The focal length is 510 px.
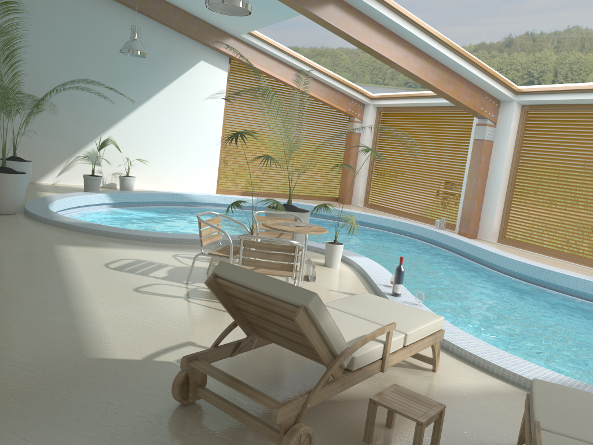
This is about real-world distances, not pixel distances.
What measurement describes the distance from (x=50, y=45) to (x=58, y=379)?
34.7 feet

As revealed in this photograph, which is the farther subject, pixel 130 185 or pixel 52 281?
pixel 130 185

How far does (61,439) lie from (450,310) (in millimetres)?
5047

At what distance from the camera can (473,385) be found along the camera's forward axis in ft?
12.2

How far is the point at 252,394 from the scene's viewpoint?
255 centimetres

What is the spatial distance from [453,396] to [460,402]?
0.09m

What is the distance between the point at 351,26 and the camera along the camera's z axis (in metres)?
9.06

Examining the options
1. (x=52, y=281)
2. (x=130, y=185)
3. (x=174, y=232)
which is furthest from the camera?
(x=130, y=185)

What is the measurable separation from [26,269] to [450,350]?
4.16 metres

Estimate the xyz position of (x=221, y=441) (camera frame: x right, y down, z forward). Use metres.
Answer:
(-0.39, 1.13, 2.65)

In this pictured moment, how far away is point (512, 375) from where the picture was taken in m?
3.85

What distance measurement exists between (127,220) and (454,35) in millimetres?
14621

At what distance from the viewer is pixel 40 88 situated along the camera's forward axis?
11.6 metres

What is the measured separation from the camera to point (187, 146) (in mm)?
13418

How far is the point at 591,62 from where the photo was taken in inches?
644

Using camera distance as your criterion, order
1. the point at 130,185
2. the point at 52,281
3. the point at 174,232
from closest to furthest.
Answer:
1. the point at 52,281
2. the point at 174,232
3. the point at 130,185

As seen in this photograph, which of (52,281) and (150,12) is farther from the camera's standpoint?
(150,12)

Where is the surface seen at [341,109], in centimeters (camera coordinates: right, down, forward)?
(133, -332, 1508)

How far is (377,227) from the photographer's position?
515 inches

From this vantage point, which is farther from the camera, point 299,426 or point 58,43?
point 58,43

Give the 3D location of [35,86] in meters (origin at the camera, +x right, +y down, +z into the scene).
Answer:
(-5.86, -3.06, 11.52)

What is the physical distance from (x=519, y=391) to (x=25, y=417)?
10.5 ft

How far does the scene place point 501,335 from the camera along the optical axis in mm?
5774
